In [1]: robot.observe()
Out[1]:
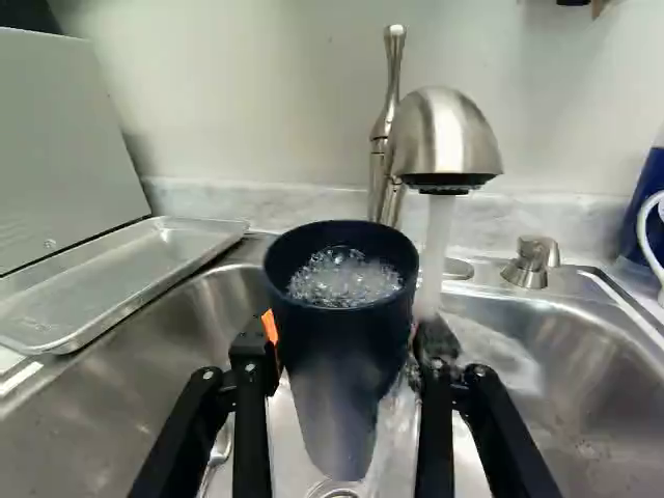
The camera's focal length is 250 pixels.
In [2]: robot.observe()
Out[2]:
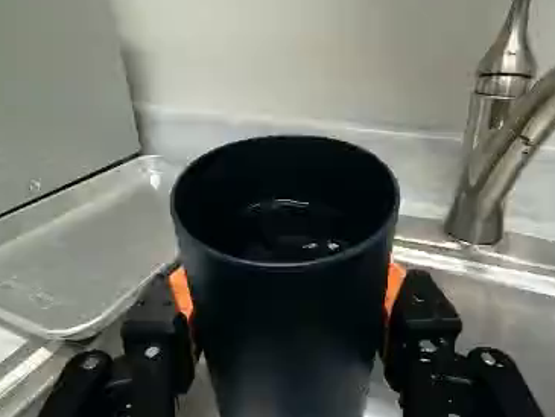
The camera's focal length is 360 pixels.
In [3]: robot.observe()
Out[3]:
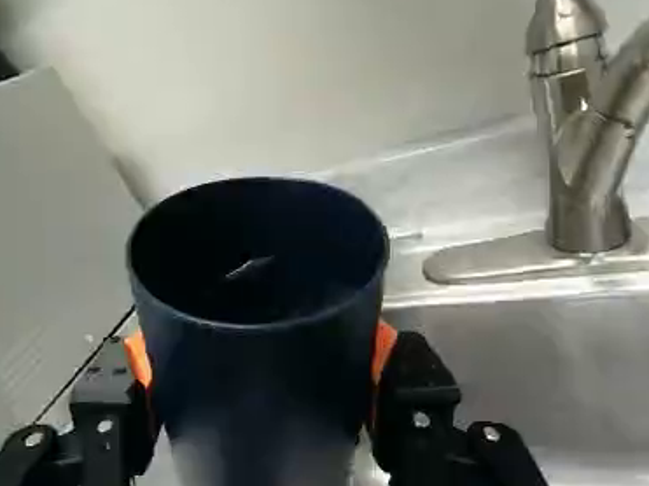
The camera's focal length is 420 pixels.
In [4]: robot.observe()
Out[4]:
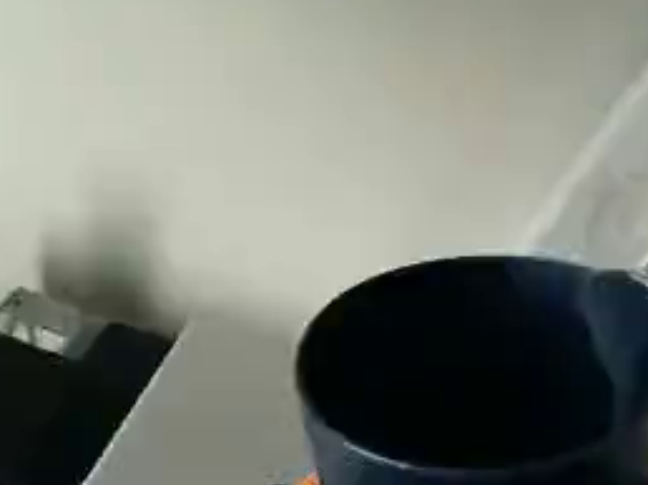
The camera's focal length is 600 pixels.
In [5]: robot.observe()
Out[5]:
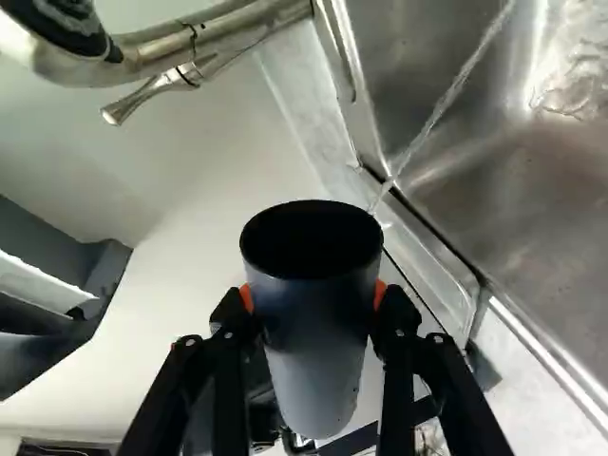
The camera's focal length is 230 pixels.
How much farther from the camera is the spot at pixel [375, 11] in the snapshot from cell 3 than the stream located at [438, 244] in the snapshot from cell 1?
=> 0.278 m
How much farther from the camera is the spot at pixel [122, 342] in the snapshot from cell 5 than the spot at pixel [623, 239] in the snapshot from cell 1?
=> 0.360 m
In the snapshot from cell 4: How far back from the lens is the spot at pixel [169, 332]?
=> 0.753 m
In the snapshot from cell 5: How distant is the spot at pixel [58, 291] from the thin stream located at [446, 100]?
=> 0.590 m
